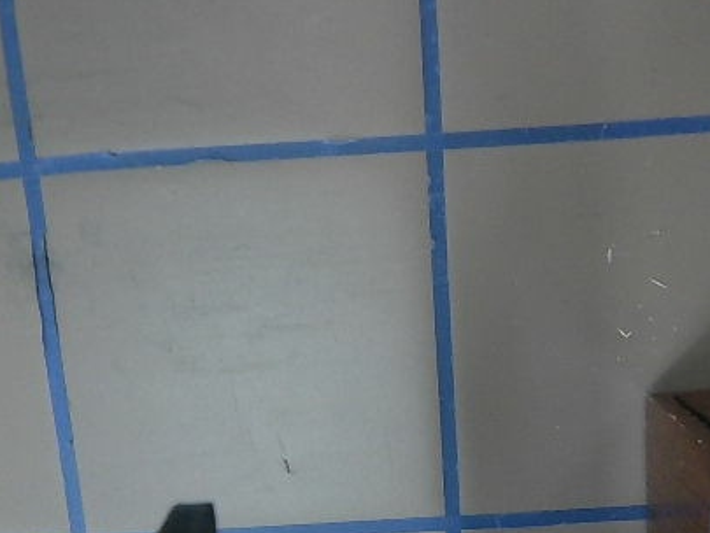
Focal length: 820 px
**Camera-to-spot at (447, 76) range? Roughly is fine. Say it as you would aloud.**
forty-seven centimetres

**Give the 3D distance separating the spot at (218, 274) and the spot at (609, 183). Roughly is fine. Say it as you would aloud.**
twenty-four centimetres

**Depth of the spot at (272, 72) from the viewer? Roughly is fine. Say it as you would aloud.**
forty-eight centimetres

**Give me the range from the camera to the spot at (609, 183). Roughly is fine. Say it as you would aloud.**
forty-seven centimetres

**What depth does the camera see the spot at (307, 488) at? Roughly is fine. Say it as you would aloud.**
fifty-one centimetres

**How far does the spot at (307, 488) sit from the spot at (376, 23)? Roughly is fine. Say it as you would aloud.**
twenty-eight centimetres

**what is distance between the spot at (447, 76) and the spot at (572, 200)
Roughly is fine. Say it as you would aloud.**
ten centimetres

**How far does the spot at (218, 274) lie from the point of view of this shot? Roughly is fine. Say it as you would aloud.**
fifty centimetres

